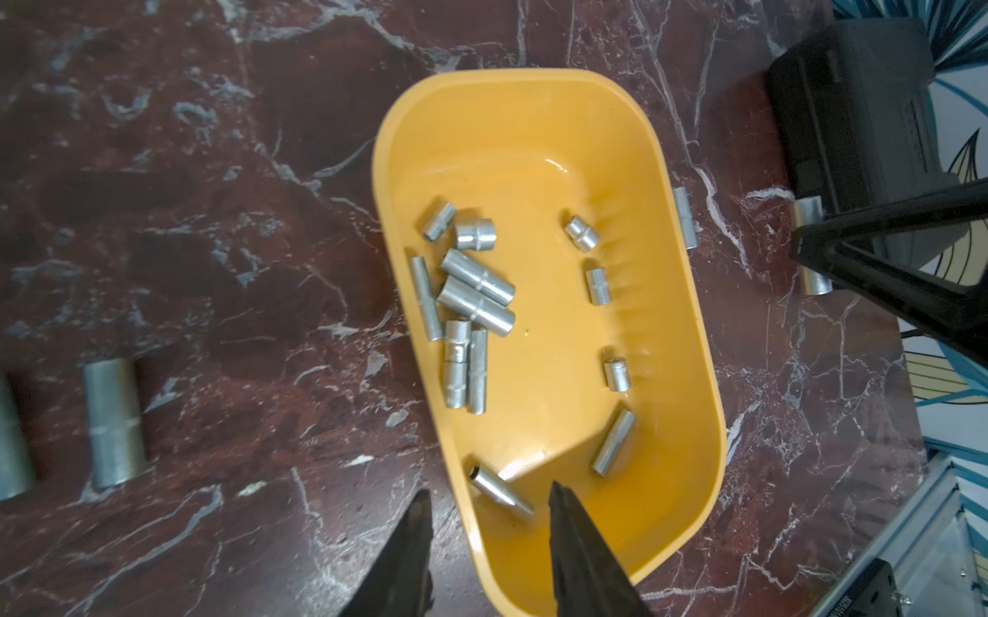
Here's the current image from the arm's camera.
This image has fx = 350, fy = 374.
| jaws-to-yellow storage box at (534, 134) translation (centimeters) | right: 2.6, then up: 8.1, then forward: 17.8 |
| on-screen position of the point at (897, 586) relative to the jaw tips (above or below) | below |
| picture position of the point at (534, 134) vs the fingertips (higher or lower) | higher |
